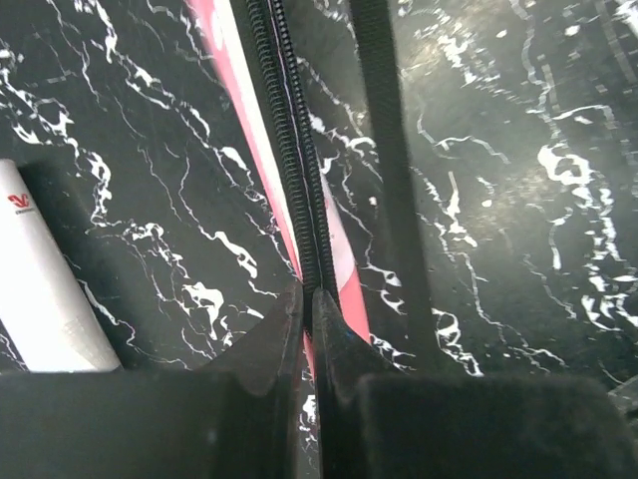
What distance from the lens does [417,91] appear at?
337 millimetres

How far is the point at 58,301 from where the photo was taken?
1.246ft

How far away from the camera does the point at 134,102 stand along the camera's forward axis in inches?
14.41

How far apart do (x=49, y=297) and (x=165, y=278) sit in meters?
0.101

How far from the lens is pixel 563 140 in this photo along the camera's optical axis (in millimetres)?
331

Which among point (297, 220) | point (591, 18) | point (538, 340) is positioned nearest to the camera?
point (297, 220)

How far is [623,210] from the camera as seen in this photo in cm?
33.5

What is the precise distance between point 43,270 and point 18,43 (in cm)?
19.8

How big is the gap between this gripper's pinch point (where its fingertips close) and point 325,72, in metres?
0.245

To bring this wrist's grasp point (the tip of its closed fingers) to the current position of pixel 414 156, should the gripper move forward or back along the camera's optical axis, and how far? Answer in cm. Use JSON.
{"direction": "forward", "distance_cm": 19.8}

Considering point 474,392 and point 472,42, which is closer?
point 474,392

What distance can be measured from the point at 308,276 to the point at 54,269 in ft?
1.113

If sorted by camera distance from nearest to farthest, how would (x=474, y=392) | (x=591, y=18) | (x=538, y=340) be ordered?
(x=474, y=392)
(x=591, y=18)
(x=538, y=340)

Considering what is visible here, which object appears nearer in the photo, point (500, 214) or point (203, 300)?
point (500, 214)

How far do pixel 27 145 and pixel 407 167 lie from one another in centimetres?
33.9

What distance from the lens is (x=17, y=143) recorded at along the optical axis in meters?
0.387

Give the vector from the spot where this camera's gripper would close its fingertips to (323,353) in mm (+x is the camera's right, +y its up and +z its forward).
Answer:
(5, -4, -61)

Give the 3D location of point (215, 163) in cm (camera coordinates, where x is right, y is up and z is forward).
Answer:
(-8.8, 6.5, 36.8)

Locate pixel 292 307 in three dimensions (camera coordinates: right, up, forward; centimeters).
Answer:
(-0.7, -1.9, 12.0)

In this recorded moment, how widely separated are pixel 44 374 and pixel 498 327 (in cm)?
38.1

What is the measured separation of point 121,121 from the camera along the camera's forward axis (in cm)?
37.1

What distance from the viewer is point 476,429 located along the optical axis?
0.103ft

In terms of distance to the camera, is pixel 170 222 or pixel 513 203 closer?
pixel 513 203

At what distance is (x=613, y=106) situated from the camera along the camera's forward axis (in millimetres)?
322

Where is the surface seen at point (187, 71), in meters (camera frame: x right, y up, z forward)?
(-0.108, 0.138, 0.355)

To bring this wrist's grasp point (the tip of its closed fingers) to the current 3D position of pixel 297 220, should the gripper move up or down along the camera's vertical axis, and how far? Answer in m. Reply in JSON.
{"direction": "up", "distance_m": 0.025}
